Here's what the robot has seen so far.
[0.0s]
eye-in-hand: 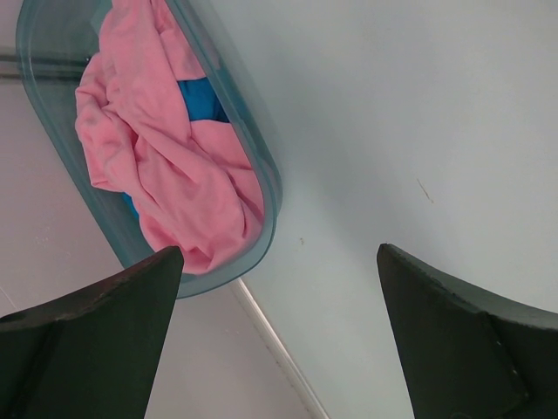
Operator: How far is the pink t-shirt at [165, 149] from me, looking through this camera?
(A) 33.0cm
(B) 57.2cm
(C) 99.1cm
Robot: A
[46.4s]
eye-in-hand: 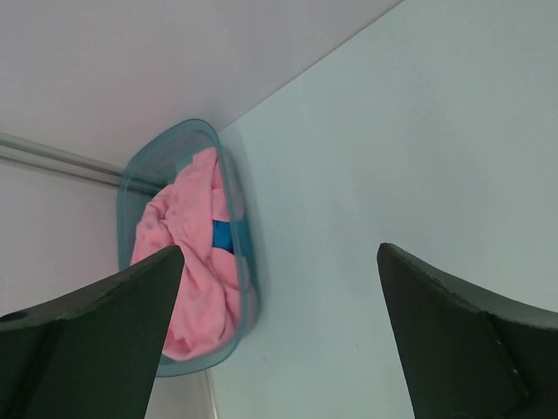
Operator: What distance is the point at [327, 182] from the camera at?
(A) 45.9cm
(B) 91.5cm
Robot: A
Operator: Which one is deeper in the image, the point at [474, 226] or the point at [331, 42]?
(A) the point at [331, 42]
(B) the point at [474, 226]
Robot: A
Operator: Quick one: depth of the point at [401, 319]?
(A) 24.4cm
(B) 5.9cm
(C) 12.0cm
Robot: C
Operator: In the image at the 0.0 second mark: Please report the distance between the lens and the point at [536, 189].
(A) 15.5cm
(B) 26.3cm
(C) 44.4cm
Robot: B
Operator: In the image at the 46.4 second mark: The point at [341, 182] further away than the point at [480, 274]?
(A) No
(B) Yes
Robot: B
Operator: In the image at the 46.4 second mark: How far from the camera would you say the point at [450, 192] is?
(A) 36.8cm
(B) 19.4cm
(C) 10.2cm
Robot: A
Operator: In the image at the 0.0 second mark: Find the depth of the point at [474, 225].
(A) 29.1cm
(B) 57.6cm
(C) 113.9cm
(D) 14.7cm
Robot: A
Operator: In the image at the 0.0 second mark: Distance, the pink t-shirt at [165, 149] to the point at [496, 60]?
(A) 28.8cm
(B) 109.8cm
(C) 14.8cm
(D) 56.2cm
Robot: A
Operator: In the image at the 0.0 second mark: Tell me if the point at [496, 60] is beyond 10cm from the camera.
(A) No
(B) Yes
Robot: B
